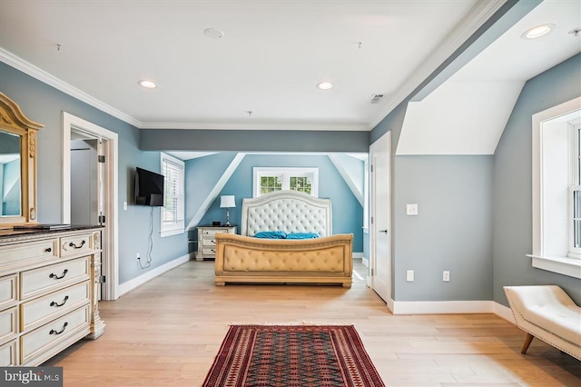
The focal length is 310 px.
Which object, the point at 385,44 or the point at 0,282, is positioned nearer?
the point at 0,282

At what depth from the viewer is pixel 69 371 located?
2.20 meters

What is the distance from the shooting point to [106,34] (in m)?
2.09

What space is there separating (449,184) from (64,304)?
379 centimetres

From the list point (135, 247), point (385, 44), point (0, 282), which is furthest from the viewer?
point (135, 247)

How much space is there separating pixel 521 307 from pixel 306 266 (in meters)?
2.56

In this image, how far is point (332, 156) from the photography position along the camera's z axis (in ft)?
21.5

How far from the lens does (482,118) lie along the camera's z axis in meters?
3.18

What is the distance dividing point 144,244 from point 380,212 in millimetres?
3500

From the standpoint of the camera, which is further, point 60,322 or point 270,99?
point 270,99

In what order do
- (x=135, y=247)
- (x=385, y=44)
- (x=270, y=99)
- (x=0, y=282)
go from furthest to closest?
(x=135, y=247) → (x=270, y=99) → (x=385, y=44) → (x=0, y=282)

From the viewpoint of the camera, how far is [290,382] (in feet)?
6.78

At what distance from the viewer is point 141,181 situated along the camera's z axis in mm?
4371

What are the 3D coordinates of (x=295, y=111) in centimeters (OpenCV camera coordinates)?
(6, -103, 389)

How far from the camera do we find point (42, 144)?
2740 mm

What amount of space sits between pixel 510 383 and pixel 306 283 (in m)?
2.77

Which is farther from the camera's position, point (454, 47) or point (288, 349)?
point (288, 349)

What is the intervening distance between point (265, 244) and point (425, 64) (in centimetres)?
304

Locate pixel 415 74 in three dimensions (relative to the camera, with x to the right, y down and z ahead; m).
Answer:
(1.10, -1.06, 2.74)

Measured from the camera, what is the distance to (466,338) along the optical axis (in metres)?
2.75

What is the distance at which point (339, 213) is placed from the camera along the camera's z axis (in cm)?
696

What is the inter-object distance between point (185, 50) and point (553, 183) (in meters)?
3.29

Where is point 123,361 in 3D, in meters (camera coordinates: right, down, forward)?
(-1.26, 1.27, 2.35)
